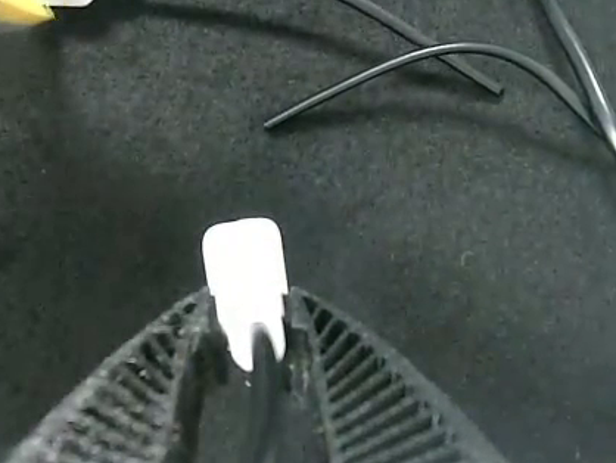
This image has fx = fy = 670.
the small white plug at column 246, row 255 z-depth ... 12.8 centimetres
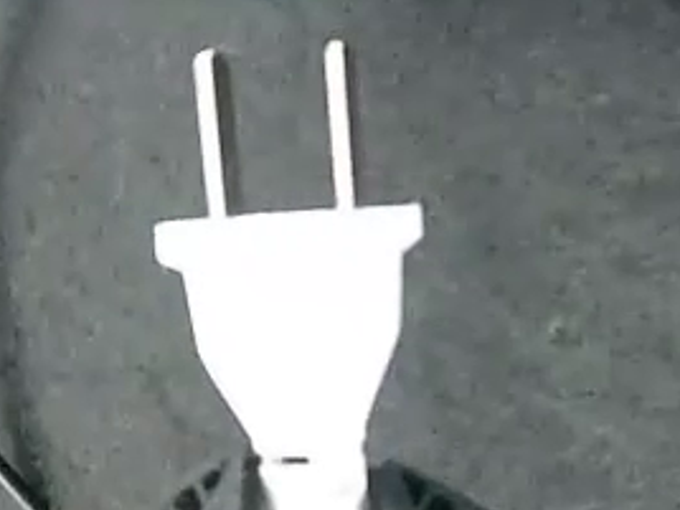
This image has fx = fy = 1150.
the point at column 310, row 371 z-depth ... 11.8 centimetres
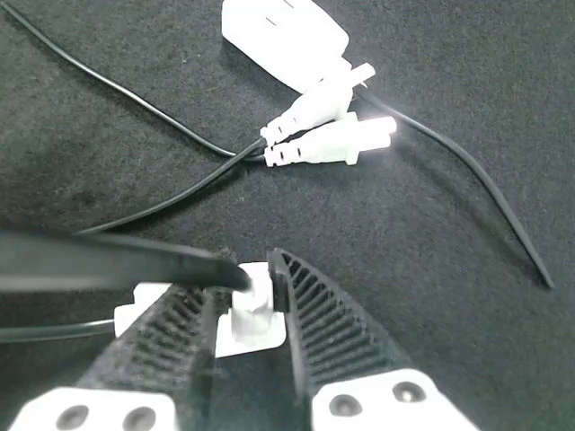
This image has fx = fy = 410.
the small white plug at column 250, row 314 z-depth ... 11.9 centimetres
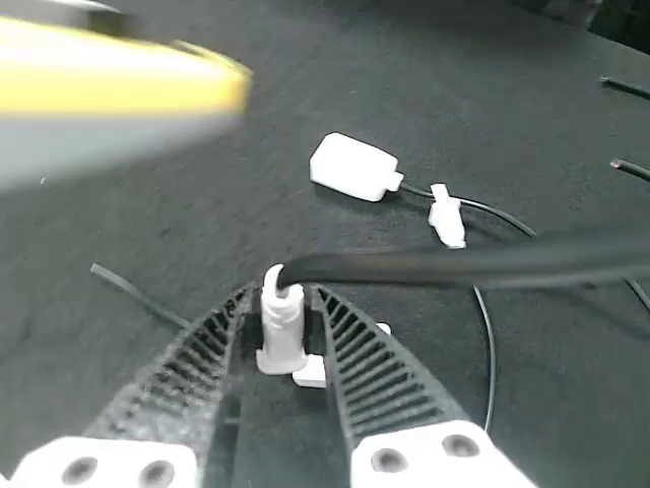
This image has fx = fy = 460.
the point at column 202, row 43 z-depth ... 40.1 centimetres
